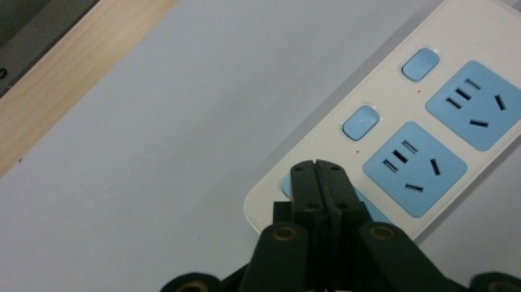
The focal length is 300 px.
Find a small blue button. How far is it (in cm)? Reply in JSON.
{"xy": [422, 62], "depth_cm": 14.7}
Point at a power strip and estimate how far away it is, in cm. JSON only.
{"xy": [427, 121], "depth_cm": 14.0}
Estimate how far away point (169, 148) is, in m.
0.203
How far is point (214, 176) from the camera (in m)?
0.191
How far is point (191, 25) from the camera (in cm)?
22.6
